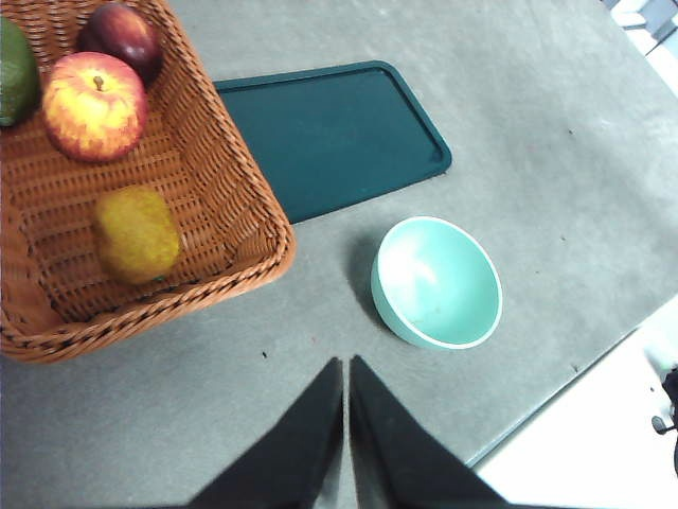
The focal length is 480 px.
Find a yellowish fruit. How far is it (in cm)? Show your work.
Location: (136, 234)
Opposite edges: (117, 190), (154, 278)
Apparent span = sqrt((154 - 117)^2 + (278 - 190)^2) = 95 px
Actual span: about 6.4 cm
Depth = focal length * actual span / apparent span = 480 * 6.4 / 95 = 32.3 cm
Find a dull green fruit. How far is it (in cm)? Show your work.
Location: (16, 72)
Opposite edges: (20, 29), (20, 122)
Apparent span = 122 - 29 = 93 px
Actual span: about 6.7 cm
Depth = focal length * actual span / apparent span = 480 * 6.7 / 93 = 34.6 cm
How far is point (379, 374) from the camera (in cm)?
40.7
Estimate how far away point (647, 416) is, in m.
0.498
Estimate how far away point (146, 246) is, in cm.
32.2
